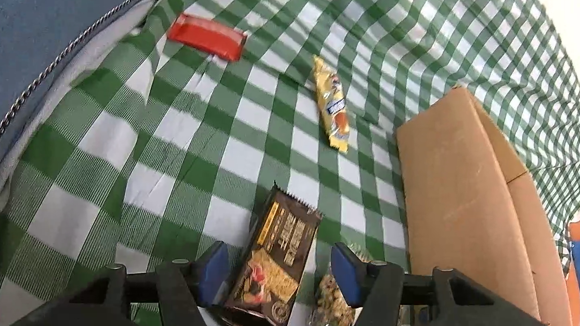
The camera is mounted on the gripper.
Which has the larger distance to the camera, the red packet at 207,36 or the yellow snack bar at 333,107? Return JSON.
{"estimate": "yellow snack bar"}
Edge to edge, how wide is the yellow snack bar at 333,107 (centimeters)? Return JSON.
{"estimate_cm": 3.4}
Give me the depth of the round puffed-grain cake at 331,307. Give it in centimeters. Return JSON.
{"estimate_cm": 20.2}
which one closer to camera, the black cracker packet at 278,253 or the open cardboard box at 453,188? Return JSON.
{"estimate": "black cracker packet"}
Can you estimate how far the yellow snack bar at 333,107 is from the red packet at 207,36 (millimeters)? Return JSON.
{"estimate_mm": 160}
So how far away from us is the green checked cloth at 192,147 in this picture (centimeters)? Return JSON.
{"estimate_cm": 22.4}
